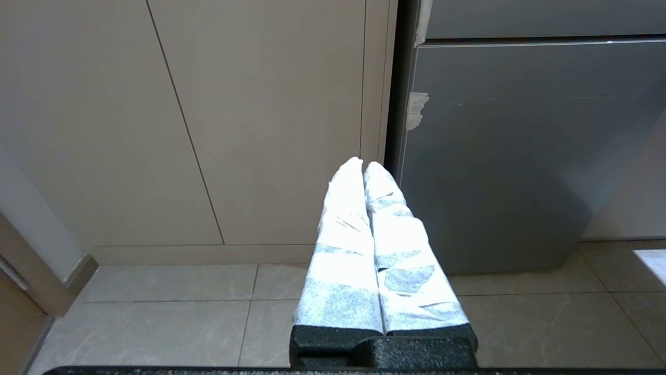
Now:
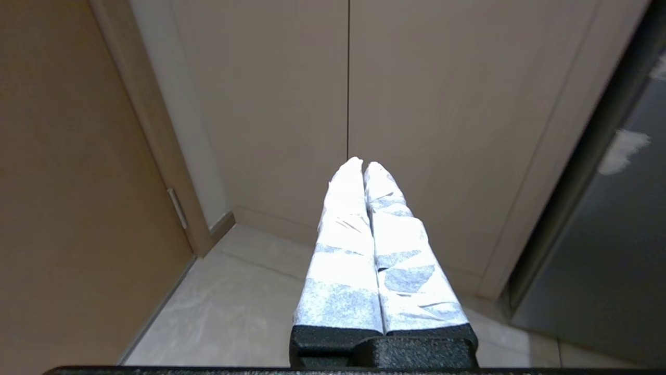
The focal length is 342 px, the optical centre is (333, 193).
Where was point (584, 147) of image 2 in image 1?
[394, 111]
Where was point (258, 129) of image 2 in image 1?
[90, 157]
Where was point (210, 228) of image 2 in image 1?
[64, 280]
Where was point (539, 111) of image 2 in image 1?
[351, 87]
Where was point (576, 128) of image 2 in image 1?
[383, 97]
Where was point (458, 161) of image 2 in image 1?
[301, 145]
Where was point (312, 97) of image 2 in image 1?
[139, 112]
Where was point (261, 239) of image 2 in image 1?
[134, 274]
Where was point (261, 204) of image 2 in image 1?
[121, 237]
